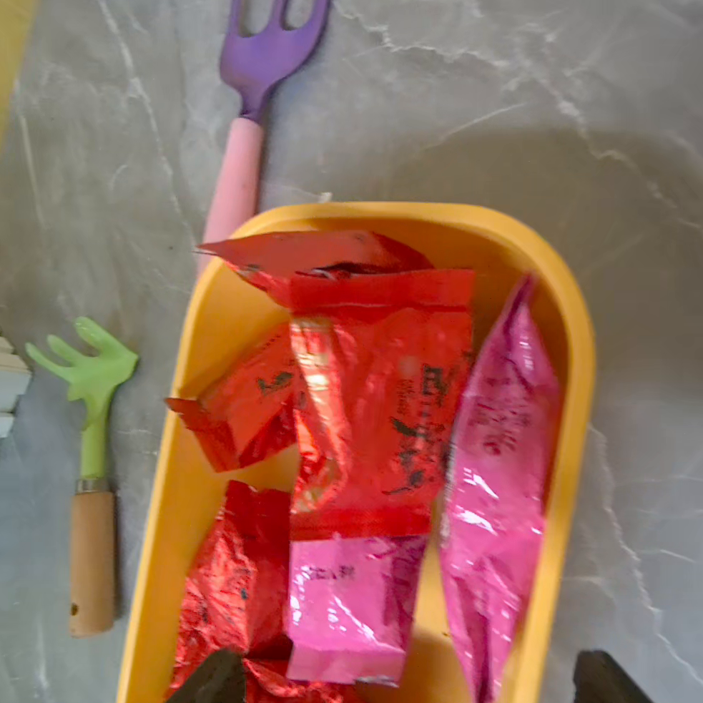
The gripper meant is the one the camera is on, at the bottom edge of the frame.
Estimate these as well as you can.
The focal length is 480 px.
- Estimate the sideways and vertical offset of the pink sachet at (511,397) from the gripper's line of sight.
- 3.4 centimeters right; 2.2 centimeters up
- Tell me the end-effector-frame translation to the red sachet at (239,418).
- 5.8 centimeters left; 0.5 centimeters up; 9.1 centimeters forward
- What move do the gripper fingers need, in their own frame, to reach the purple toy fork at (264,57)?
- 8.1 centimeters left; 13.0 centimeters up; 27.3 centimeters forward
